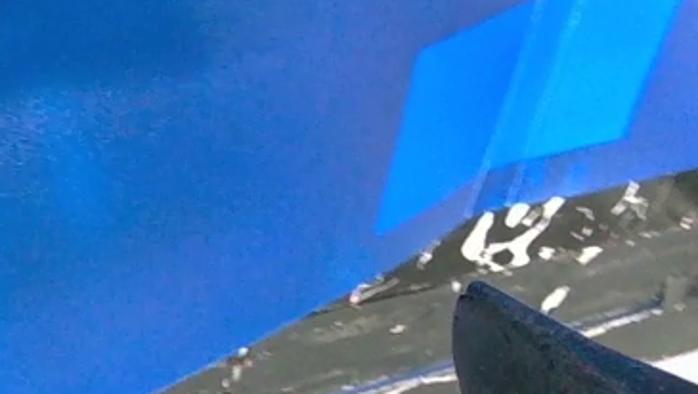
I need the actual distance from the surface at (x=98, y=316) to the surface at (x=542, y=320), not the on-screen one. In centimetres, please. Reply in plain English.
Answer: Straight-line distance, the surface at (x=98, y=316) to the surface at (x=542, y=320): 17.2 cm.
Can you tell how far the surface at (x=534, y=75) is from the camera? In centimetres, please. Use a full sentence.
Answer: Measured from the camera, the surface at (x=534, y=75) is 27.7 cm away.
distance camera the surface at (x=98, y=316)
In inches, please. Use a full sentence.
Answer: The depth of the surface at (x=98, y=316) is 10.2 in.
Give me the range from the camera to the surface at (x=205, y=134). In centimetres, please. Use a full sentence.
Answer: The depth of the surface at (x=205, y=134) is 22.6 cm.
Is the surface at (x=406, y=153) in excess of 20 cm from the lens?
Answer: Yes
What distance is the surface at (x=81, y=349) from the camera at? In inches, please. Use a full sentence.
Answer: The estimated depth of the surface at (x=81, y=349) from the camera is 10.4 in.
